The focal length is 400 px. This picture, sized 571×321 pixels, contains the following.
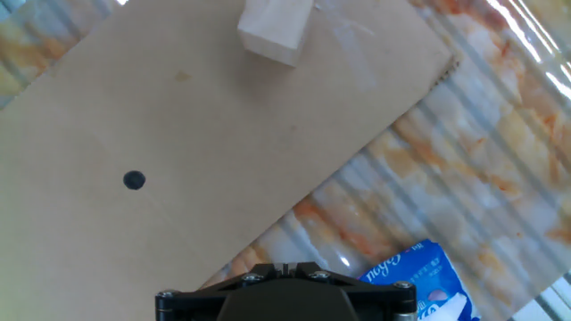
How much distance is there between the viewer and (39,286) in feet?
1.45

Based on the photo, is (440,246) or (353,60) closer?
(440,246)

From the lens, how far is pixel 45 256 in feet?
1.45

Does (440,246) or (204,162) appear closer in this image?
(440,246)

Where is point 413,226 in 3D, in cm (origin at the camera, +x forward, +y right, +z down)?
(44.5, 13.8, 6.7)

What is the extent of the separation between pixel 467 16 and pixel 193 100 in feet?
1.04

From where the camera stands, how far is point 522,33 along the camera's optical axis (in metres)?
0.45

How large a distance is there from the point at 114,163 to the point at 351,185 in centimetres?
26.1

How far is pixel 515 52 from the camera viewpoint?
1.466 ft

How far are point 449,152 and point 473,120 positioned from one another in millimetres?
44

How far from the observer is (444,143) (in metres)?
0.45

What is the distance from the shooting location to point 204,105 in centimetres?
44.1

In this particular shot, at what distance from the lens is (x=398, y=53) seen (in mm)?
441

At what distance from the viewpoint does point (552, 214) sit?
0.44 metres

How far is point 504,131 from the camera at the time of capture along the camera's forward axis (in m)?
0.45

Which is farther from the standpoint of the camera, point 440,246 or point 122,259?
point 122,259

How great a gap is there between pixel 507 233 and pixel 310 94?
0.865 feet

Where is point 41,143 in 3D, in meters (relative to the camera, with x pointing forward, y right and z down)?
(0.442, -0.270, -0.025)

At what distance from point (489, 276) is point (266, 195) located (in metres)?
0.26

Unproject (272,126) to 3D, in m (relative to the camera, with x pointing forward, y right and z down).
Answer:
(0.441, -0.018, -0.044)

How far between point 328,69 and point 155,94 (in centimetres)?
19.1
